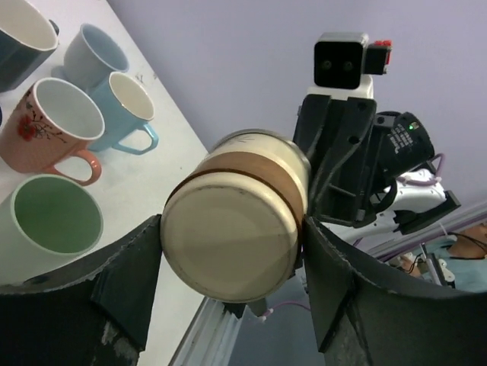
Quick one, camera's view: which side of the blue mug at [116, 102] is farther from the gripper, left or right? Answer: left
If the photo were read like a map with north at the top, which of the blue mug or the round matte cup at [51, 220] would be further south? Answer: the round matte cup
